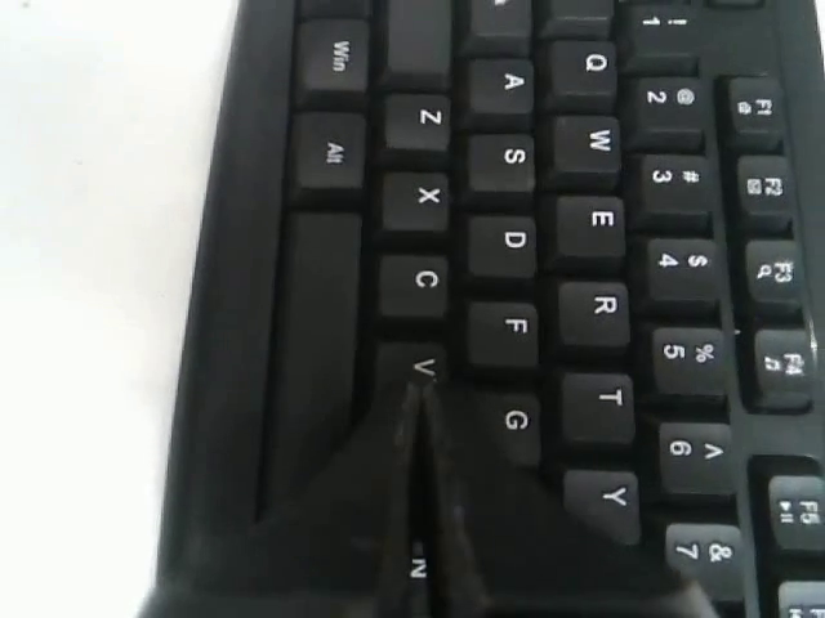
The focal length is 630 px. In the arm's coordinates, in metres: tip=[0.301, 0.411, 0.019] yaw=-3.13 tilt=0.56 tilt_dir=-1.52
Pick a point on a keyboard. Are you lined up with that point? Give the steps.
Keyboard: at (545, 205)
Where the gripper would land: (418, 458)
Gap right in the image: about 0.028 m
Gap up in the image: about 0.055 m
Image right, in the arm's axes = (cos(yaw), sin(yaw)) = (cos(-3.13), sin(-3.13)) = (-1.000, -0.012)
Image up, in the arm's axes = (-sin(yaw), cos(yaw)) = (0.012, -1.000)
Move = gap right * image right + gap up * image up = 0.028 * (-1.000, -0.012) + 0.055 * (0.012, -1.000) = (-0.027, -0.055) m
Target = tip + move = (0.301, 0.411) + (-0.027, -0.055) = (0.274, 0.356) m
Length of the move = sqrt((-0.027)^2 + (-0.055)^2) = 0.061 m
Lined up (within 0.02 m)? 0.061 >= 0.02, so no
